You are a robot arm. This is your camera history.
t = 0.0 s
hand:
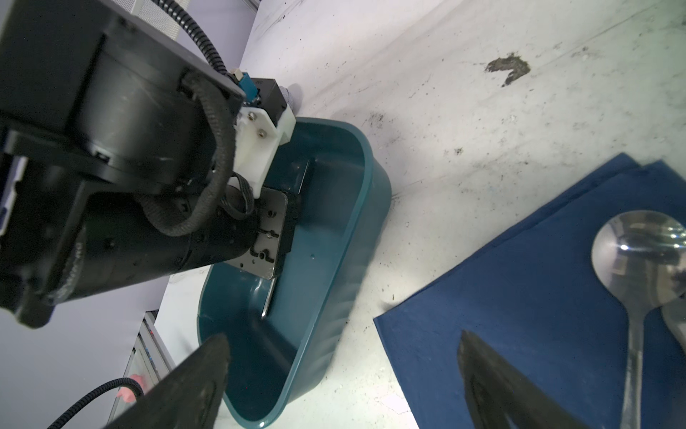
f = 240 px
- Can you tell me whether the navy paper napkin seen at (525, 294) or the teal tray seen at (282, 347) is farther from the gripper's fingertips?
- The teal tray
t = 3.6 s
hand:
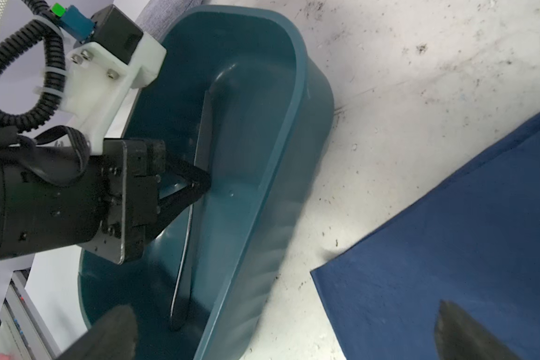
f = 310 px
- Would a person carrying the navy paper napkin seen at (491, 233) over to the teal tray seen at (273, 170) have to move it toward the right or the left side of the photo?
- Left
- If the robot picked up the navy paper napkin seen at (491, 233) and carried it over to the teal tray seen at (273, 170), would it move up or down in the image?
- Up
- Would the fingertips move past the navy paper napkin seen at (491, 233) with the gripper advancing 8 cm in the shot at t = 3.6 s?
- Yep
